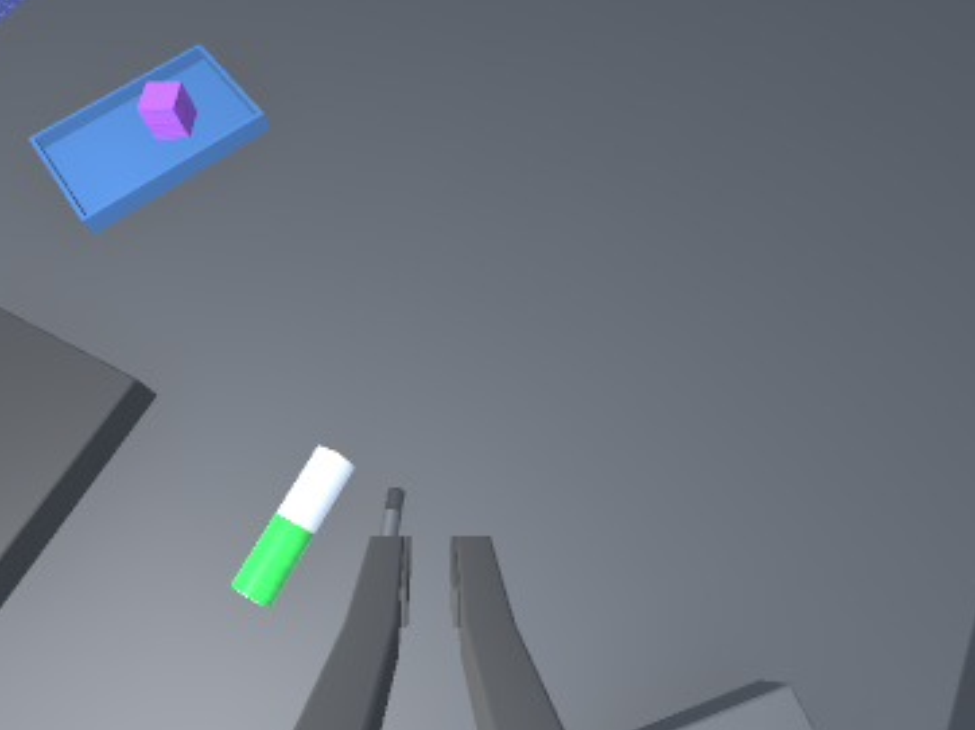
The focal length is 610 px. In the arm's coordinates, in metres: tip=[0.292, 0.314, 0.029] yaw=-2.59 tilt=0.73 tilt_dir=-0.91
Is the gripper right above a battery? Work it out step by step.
Battery: pixel (292, 526)
Going straight down, the gripper lands at: (456, 594)
Gap right in the image ~ -0.065 m
Gap up in the image ~ 0.025 m
Image right, in the arm's axes = (cos(yaw), sin(yaw)) = (cos(-2.59), sin(-2.59)) = (-0.852, -0.524)
Image up, in the arm's axes = (-sin(yaw), cos(yaw)) = (0.524, -0.852)
Move = gap right * image right + gap up * image up = -0.065 * (-0.852, -0.524) + 0.025 * (0.524, -0.852) = (0.068, 0.013) m
New position = tip + move = (0.292, 0.314) + (0.068, 0.013) = (0.360, 0.327) m
Distance to move = sqrt(0.068**2 + 0.013**2) = 0.069 m
Lined up (within 0.02 m)? 0.069 >= 0.02, so no
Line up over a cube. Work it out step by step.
Cube: pixel (168, 109)
Going straight down, the gripper lands at: (456, 594)
Gap right in the image ~ -0.157 m
Gap up in the image ~ 0.253 m
Image right, in the arm's axes = (cos(yaw), sin(yaw)) = (cos(-2.59), sin(-2.59)) = (-0.852, -0.524)
Image up, in the arm's axes = (-sin(yaw), cos(yaw)) = (0.524, -0.852)
Move = gap right * image right + gap up * image up = -0.157 * (-0.852, -0.524) + 0.253 * (0.524, -0.852) = (0.266, -0.133) m
New position = tip + move = (0.292, 0.314) + (0.266, -0.133) = (0.558, 0.181) m
Distance to move = sqrt(0.266**2 + (-0.133)**2) = 0.297 m
Lined up already (within 0.02 m)? 0.297 >= 0.02, so no
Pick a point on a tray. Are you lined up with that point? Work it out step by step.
Tray: pixel (127, 152)
Going straight down, the gripper lands at: (456, 594)
Gap right in the image ~ -0.190 m
Gap up in the image ~ 0.243 m
Image right, in the arm's axes = (cos(yaw), sin(yaw)) = (cos(-2.59), sin(-2.59)) = (-0.852, -0.524)
Image up, in the arm's axes = (-sin(yaw), cos(yaw)) = (0.524, -0.852)
Move = gap right * image right + gap up * image up = -0.190 * (-0.852, -0.524) + 0.243 * (0.524, -0.852) = (0.289, -0.107) m
New position = tip + move = (0.292, 0.314) + (0.289, -0.107) = (0.581, 0.207) m
Distance to move = sqrt(0.289**2 + (-0.107)**2) = 0.308 m
Lined up (within 0.02 m)? 0.308 >= 0.02, so no
